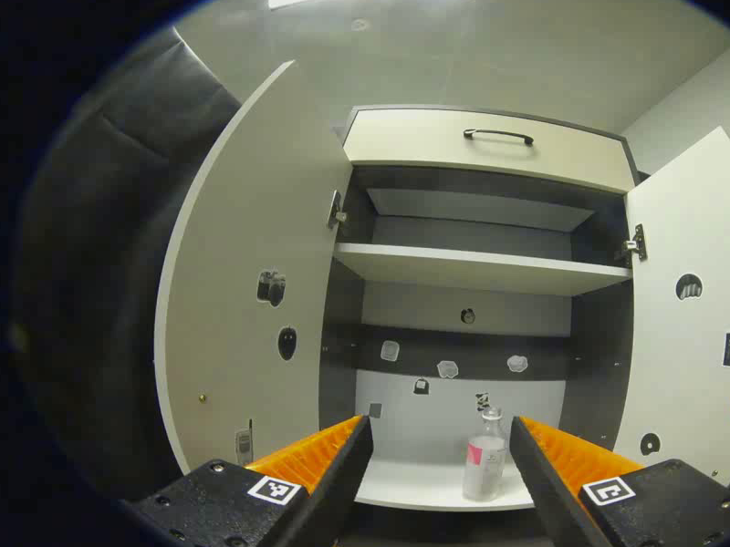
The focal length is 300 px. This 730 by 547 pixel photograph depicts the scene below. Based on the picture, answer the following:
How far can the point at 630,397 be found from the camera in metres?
0.25

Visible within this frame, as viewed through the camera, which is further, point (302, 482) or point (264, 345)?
point (264, 345)

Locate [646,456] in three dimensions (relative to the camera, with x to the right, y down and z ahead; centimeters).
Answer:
(32.9, 26.7, 16.0)

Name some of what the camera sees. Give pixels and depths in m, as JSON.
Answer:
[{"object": "dark handle", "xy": [498, 134], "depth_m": 0.411}, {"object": "bottle", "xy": [486, 459], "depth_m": 0.303}]

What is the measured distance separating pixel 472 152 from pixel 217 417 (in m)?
0.51

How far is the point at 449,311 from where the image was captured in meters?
0.60

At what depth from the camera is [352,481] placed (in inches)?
3.76

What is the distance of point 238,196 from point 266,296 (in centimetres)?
11.1

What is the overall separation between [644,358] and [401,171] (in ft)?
1.66

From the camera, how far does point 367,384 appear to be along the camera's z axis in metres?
0.61

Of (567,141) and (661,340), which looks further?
(567,141)

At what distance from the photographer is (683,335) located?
17.4 cm

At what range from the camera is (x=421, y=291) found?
63.0 centimetres

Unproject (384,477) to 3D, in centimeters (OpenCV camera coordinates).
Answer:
(0.5, 41.8, 41.4)

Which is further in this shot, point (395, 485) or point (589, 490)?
point (395, 485)

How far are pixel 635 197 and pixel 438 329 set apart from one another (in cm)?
49.2

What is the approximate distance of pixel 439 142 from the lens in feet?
1.42

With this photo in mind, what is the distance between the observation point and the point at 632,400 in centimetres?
24.0
